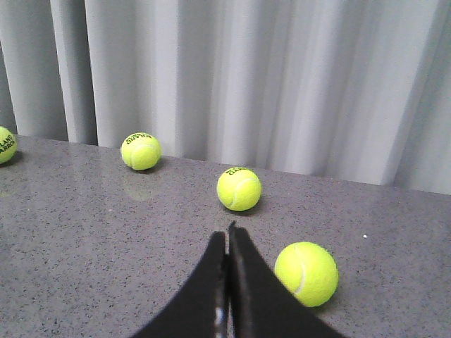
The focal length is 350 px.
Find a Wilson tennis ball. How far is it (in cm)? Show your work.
Pixel: (139, 149)
Opposite edges: (120, 151), (161, 151)
Apparent size = 161 - 120 = 41 px
Physical size: about 6.8 cm
Depth = focal length * physical size / apparent size = 350 * 6.8 / 41 = 58.0 cm
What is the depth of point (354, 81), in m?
0.621
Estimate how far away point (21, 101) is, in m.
0.692
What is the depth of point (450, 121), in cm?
61.1
